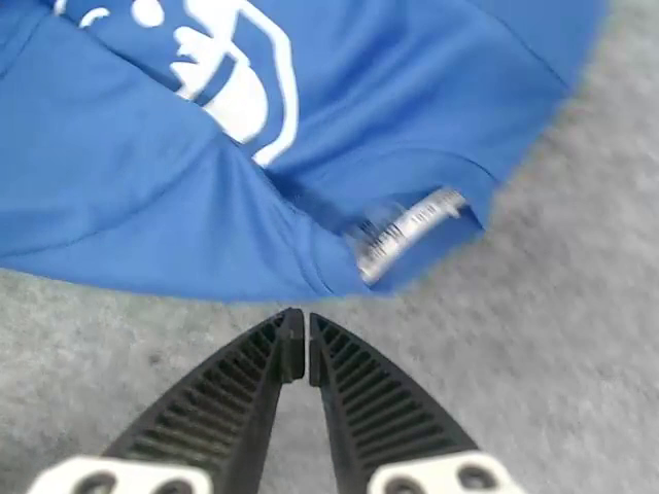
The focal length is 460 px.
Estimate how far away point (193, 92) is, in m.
0.208
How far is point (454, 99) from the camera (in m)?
0.222
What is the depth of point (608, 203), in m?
0.246
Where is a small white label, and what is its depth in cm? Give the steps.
Position in the image: (445, 203)
Opposite edges: (397, 218), (415, 241)
Size in pixels = sqrt((415 - 397)^2 + (241 - 218)^2) = 29 px
Physical size ≈ 1.4 cm
Distance = focal length * physical size / size in pixels = 460 * 1.4 / 29 = 22.2 cm
